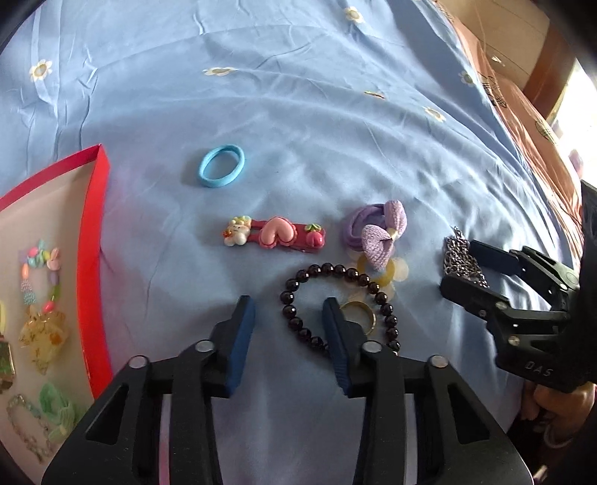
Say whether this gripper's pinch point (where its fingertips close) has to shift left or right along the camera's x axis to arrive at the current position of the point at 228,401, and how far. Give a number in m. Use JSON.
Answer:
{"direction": "left", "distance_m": 0.028}

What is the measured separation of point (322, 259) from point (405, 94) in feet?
1.196

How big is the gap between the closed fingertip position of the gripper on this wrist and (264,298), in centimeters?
1.8

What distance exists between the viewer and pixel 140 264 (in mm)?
120

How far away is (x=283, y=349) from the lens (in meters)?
0.106

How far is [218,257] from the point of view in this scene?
0.129 metres

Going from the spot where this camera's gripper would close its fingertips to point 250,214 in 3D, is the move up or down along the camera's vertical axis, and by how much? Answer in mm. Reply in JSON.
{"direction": "up", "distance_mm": 54}

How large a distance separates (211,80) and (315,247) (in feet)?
0.814

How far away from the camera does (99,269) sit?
0.365 feet

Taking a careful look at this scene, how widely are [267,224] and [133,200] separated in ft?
0.351

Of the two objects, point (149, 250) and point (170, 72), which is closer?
point (149, 250)

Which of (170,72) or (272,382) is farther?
(170,72)

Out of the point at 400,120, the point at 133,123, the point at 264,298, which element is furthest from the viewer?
the point at 400,120

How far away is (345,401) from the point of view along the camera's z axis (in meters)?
0.092

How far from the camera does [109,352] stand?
0.091 meters

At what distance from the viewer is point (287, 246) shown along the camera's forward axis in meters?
0.132

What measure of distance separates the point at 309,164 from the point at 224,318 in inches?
4.95

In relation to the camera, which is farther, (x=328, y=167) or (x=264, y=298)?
(x=328, y=167)

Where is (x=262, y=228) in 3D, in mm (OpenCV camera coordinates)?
(-15, -10, 136)

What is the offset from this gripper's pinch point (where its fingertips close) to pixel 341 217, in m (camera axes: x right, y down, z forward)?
(0.036, -0.053, 0.021)

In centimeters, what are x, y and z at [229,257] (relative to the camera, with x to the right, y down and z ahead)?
(-3.3, 0.7, 13.0)

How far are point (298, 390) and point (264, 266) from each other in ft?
0.228

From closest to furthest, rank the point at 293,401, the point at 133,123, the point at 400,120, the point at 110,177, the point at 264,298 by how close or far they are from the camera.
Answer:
the point at 293,401, the point at 264,298, the point at 110,177, the point at 133,123, the point at 400,120

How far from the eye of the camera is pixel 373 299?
125 millimetres

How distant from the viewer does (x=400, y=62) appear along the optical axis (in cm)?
33.4

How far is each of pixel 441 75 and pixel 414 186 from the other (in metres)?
0.470

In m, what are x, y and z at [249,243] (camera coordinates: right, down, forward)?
(-0.023, -0.001, 0.135)
